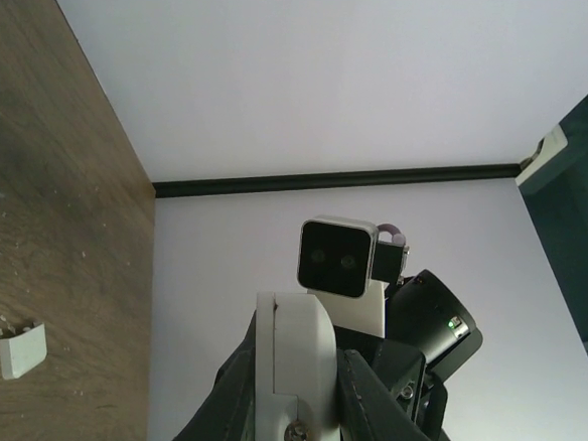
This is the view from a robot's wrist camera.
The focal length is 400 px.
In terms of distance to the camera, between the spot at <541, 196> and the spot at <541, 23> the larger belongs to the spot at <541, 196>.
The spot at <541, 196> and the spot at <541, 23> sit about 103 inches from each other.
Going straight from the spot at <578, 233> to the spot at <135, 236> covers 120 inches.
